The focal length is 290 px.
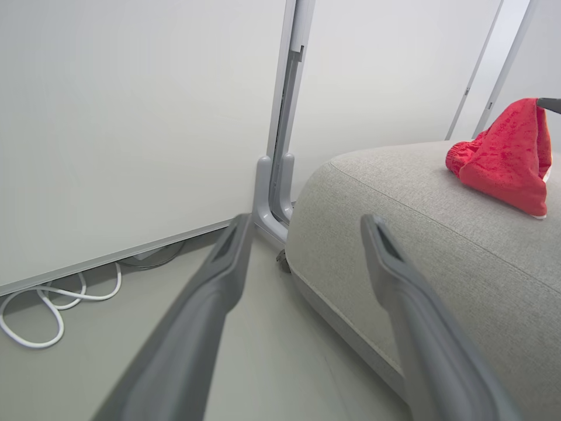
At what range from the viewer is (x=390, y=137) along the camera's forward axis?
1017 millimetres

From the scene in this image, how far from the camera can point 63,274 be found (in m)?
0.557

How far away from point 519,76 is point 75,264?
5.135ft

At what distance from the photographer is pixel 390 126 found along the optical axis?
976mm

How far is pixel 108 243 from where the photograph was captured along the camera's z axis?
0.581 meters

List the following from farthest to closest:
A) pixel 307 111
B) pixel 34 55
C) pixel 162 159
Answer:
pixel 307 111 > pixel 162 159 > pixel 34 55

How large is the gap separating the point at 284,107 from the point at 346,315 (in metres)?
0.487

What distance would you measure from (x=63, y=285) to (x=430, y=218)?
26.83 inches

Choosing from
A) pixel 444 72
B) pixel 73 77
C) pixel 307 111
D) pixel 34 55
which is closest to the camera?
pixel 34 55

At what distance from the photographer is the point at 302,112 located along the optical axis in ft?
2.359

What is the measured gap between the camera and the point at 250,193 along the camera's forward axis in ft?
2.450

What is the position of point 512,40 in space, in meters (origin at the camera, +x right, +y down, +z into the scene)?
(0.935, -0.692, 0.997)

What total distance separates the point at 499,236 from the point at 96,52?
1.926ft

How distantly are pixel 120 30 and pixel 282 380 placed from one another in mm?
600

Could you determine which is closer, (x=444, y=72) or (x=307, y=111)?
(x=307, y=111)

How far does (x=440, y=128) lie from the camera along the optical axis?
4.048 feet

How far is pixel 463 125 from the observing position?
123.5 centimetres

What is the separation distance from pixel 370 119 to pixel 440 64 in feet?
1.296

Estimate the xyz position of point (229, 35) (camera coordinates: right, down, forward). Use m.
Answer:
(-0.093, -0.319, 0.520)

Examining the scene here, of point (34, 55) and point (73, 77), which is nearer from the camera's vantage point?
point (34, 55)

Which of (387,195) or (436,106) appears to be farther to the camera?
(436,106)

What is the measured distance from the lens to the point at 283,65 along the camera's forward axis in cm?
61.7

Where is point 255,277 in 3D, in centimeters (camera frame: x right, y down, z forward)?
(-5.6, 15.8, 68.8)
